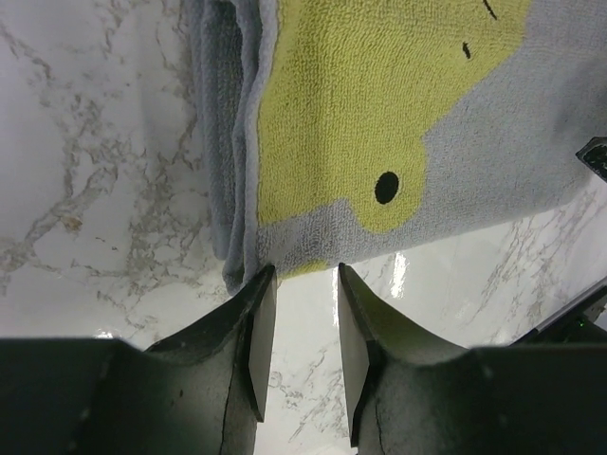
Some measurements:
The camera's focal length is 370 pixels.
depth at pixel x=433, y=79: 14.9 cm
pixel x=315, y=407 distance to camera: 25.5 cm
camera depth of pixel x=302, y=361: 22.1 cm
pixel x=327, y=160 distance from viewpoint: 14.0 cm
